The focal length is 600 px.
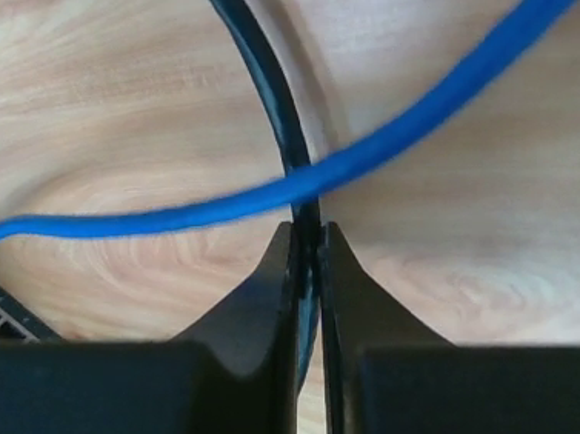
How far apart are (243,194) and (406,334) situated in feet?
0.221

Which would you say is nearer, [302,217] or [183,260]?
[302,217]

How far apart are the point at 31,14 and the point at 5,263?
14.3cm

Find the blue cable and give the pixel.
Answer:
(510,56)

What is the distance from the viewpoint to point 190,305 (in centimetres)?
21.0

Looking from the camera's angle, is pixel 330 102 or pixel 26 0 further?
pixel 26 0

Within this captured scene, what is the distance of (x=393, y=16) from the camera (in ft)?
0.348

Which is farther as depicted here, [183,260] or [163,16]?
[183,260]

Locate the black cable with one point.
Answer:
(276,97)

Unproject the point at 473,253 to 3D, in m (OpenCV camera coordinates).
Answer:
(0.042, 0.008, 0.135)

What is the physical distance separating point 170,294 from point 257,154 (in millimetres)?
84

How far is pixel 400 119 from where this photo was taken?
0.117 meters

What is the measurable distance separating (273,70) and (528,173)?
0.054m

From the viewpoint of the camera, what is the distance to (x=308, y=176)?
12.6 centimetres

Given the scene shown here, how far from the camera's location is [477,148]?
116mm

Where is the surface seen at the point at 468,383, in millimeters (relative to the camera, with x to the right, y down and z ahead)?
(10, 9, 34)

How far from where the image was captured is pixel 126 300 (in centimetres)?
23.1

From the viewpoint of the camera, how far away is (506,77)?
0.104 m

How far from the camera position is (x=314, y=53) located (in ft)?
0.392
